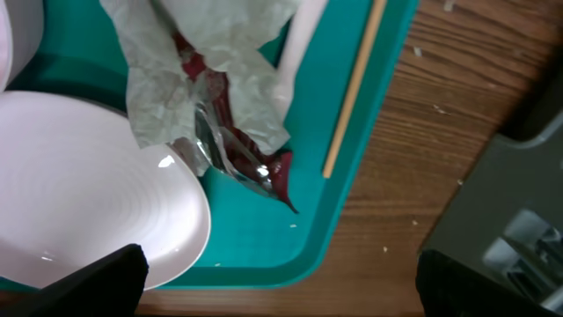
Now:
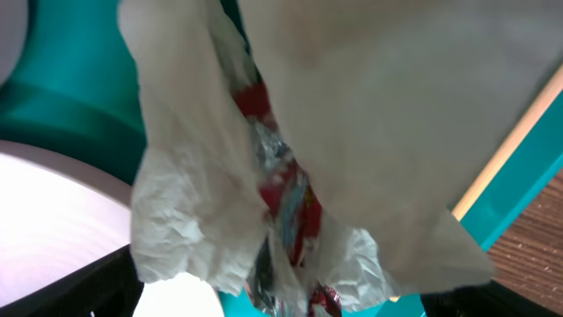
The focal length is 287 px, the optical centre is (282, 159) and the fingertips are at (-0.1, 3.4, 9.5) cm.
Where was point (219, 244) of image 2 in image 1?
[174, 111]
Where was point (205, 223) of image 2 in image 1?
[166, 103]
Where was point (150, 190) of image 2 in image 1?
[135, 93]
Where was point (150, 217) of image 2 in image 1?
[139, 109]
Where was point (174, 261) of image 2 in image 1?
[156, 133]
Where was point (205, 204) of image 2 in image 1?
[165, 94]
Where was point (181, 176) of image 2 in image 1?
[150, 82]
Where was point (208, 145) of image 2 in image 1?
[160, 60]
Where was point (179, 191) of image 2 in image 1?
[151, 91]
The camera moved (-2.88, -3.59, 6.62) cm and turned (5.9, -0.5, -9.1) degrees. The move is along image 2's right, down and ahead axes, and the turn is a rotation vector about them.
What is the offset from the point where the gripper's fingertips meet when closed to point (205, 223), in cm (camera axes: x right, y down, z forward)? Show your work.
In image 1: (166, 103)
Lens distortion: small
Corrected for the turn = (166, 103) rotated by (-5.9, 0.5, 9.1) degrees = (179, 116)
Disparity in y = 116 − 223 = -107 px
Pixels from centre = 116 − 159 = -43 px
Depth = (focal length × move down − pixels from centre × move ahead) / disparity = (287 × (-3.59) − (-43) × 6.62) / (-107) = (-1030.33 − (-284.66)) / (-107) = -745.67 / (-107) = 7.0 cm
Right of the camera = (x − centre x) × depth / focal length = (205 − 282) × 7.0 / 287 = -1.9 cm
Down from the camera = (y − centre y) × depth / focal length = (223 − 159) × 7.0 / 287 = 1.6 cm
From the fingertips = (right, down, depth) − fingertips = (-1.9, 1.6, 7.0) − (-0.1, 3.4, 9.5) = (-1.8, -1.8, -2.5) cm
Between the fingers? no
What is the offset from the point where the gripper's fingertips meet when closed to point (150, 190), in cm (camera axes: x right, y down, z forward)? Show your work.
In image 1: (135, 93)
Lens distortion: small
Corrected for the turn = (135, 93) rotated by (-5.9, 0.5, 9.1) degrees = (151, 102)
Disparity in y = 102 − 190 = -88 px
Pixels from centre = 102 − 159 = -57 px
Depth = (focal length × move down − pixels from centre × move ahead) / disparity = (287 × (-3.59) − (-57) × 6.62) / (-88) = (-1030.33 − (-377.34)) / (-88) = -652.99 / (-88) = 7.4 cm
Right of the camera = (x − centre x) × depth / focal length = (150 − 282) × 7.4 / 287 = -3.4 cm
Down from the camera = (y − centre y) × depth / focal length = (190 − 159) × 7.4 / 287 = 0.8 cm
From the fingertips = (right, down, depth) − fingertips = (-3.4, 0.8, 7.4) − (-0.1, 3.4, 9.5) = (-3.3, -2.6, -2.1) cm
Between the fingers? no
